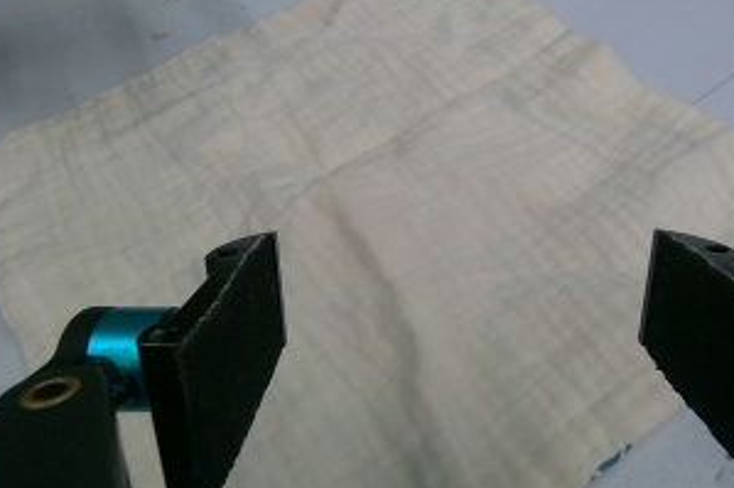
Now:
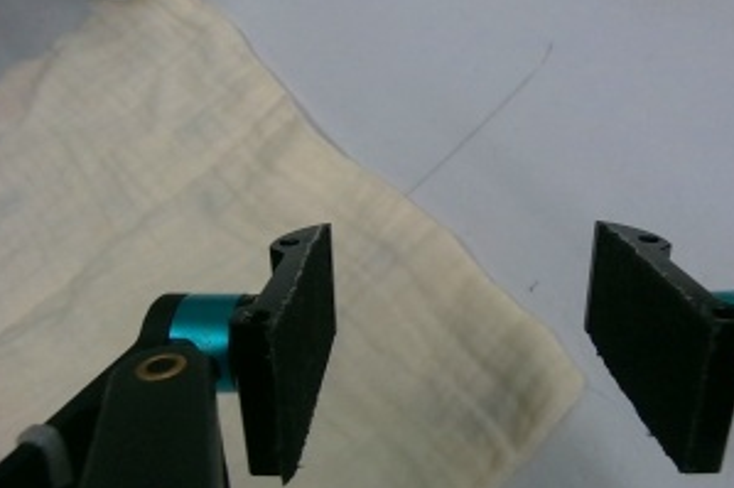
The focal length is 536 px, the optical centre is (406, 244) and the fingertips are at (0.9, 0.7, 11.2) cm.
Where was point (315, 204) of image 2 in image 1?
[609, 104]
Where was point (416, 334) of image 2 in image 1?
[714, 198]
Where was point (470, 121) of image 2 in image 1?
[733, 63]
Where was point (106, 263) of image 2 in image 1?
[430, 126]
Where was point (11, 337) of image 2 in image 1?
[351, 168]
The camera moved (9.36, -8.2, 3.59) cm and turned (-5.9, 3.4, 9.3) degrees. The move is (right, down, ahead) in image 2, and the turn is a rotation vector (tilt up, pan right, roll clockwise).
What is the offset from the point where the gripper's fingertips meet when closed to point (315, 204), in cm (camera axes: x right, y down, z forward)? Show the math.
In image 1: (609, 104)
Lens distortion: small
Without the rotation = (609, 104) rotated by (5.9, -3.4, -9.3) degrees = (550, 17)
Disparity in x = 550 - 315 = 235 px
Pixels from centre = 550 - 406 = 144 px
Depth = (focal length · move right - pixels from centre · move ahead) / disparity = (536 · 9.36 - 144 · 3.59) / 235 = (5016.96 - 516.96) / 235 = 4500 / 235 = 19.1 cm
Right of the camera = (x - centre x) · depth / focal length = (315 - 406) · 19.1 / 536 = -3.2 cm
Down from the camera = (y - centre y) · depth / focal length = (204 - 244) · 19.1 / 536 = -1.4 cm
Offset = (right, down, depth) - fingertips = (-3.2, -1.4, 19.1) - (0.9, 0.7, 11.2) = (-4.1, -2.1, 7.9) cm
Is that point where the fingertips would close? no
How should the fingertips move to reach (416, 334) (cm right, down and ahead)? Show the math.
In image 1: (714, 198)
Lens distortion: small
Without the rotation = (714, 198) rotated by (5.9, -3.4, -9.3) degrees = (663, 98)
Disparity in x = 663 - 416 = 247 px
Pixels from centre = 663 - 406 = 257 px
Depth = (focal length · move right - pixels from centre · move ahead) / disparity = (536 · 9.36 - 257 · 3.59) / 247 = (5016.96 - 922.63) / 247 = 4094.33 / 247 = 16.6 cm
Right of the camera = (x - centre x) · depth / focal length = (416 - 406) · 16.6 / 536 = 0.3 cm
Down from the camera = (y - centre y) · depth / focal length = (334 - 244) · 16.6 / 536 = 2.8 cm
Offset = (right, down, depth) - fingertips = (0.3, 2.8, 16.6) - (0.9, 0.7, 11.2) = (-0.6, 2.1, 5.4) cm
Is that point where the fingertips would close? no
